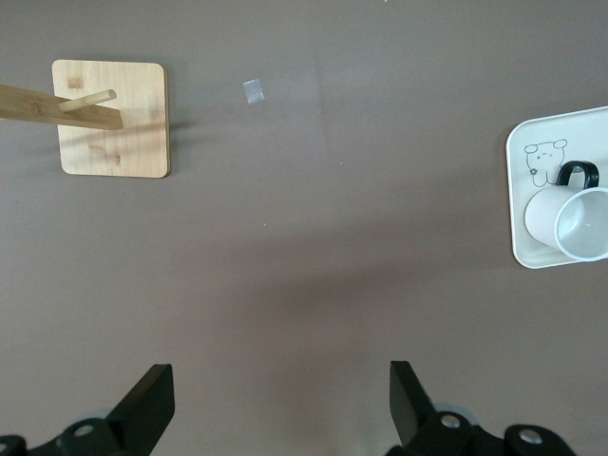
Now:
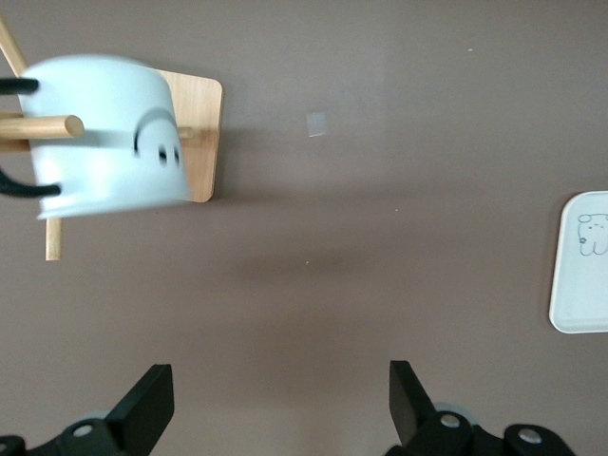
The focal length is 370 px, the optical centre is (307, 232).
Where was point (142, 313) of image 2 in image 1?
[122, 289]
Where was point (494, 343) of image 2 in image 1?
[462, 287]
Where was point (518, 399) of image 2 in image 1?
[497, 344]
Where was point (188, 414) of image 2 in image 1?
[176, 385]
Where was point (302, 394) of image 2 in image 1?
[280, 356]
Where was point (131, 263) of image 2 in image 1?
[106, 243]
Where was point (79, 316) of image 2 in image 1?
[67, 298]
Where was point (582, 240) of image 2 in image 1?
[533, 171]
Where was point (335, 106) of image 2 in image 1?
[269, 72]
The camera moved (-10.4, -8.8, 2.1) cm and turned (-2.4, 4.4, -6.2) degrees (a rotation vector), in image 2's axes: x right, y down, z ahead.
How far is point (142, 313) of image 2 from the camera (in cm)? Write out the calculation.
Same point in image 1: (122, 289)
Lens distortion: small
With the camera's turn undone = (122, 289) rotated by (2.4, -4.4, 6.2) degrees = (81, 253)
Shift in x = 81 - 142 = -61 px
Pixels from centre = 81 - 307 = -226 px
Depth = (focal length · move right - pixels from centre · move ahead) / shift = (370 · (-10.4) - (-226) · 2.1) / (-61) = (-3848 - (-474.6)) / (-61) = -3373.4 / (-61) = 55.3 cm
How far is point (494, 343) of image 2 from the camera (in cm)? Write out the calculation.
Same point in image 1: (462, 287)
Lens distortion: small
With the camera's turn undone = (462, 287) rotated by (2.4, -4.4, 6.2) degrees = (423, 284)
Shift in x = 423 - 494 = -71 px
Pixels from centre = 423 - 307 = 116 px
Depth = (focal length · move right - pixels from centre · move ahead) / shift = (370 · (-10.4) - 116 · 2.1) / (-71) = (-3848 - 243.6) / (-71) = -4091.6 / (-71) = 57.6 cm
